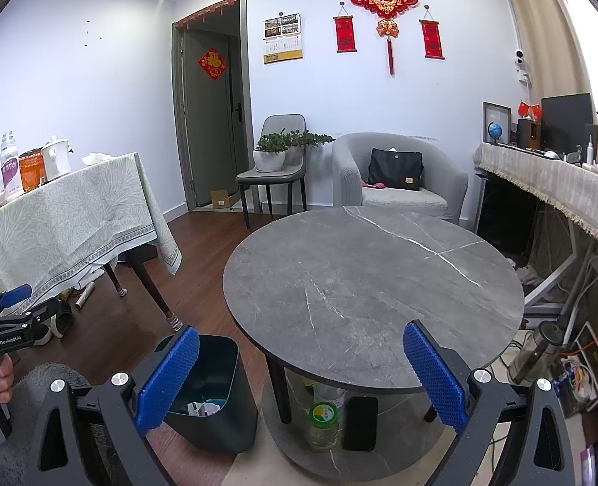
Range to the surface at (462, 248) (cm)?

39 centimeters

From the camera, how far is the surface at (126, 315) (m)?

1.02 meters

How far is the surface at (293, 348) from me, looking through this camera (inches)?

9 inches

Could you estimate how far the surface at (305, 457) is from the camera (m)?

0.40 meters

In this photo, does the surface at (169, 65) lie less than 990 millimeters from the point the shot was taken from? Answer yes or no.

no

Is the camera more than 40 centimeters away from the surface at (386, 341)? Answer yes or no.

no

